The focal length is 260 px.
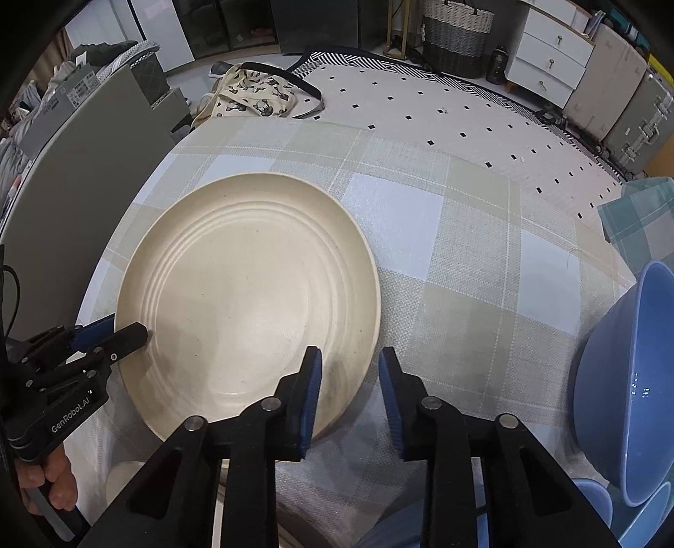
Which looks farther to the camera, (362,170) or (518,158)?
(518,158)

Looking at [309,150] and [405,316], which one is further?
[309,150]

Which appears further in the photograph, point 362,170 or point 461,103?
point 461,103

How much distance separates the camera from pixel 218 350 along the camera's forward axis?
0.511ft

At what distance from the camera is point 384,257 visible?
0.564 ft

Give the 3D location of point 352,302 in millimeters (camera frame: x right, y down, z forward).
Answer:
(2, 7, 155)

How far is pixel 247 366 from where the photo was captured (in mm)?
152

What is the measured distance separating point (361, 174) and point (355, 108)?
779 mm

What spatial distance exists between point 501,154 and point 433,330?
84.9cm

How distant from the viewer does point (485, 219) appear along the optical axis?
7.07 inches

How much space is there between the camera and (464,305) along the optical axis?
0.523 feet

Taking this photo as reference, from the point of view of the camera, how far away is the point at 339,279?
0.546 ft

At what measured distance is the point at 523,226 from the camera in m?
0.177

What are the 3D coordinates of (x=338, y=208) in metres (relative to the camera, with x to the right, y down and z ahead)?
(-0.007, -0.053, 0.159)

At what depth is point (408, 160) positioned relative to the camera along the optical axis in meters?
0.200

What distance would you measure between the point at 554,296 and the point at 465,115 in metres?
0.930

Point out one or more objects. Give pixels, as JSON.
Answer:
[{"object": "blue bowl", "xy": [627, 379]}]

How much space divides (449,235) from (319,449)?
17.0 cm
